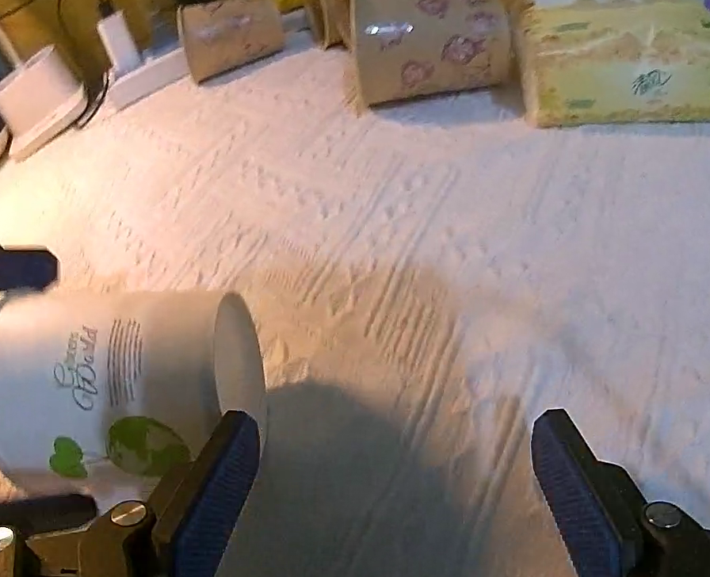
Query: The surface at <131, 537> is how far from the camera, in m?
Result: 0.070 m
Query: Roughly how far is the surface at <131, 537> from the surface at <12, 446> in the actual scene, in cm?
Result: 7.6 cm
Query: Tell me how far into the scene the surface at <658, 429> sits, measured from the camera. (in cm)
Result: 12.5 cm
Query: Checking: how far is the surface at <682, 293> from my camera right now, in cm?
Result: 15.1 cm
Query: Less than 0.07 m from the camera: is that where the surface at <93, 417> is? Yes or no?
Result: no
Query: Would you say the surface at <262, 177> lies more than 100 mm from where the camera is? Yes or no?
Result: yes
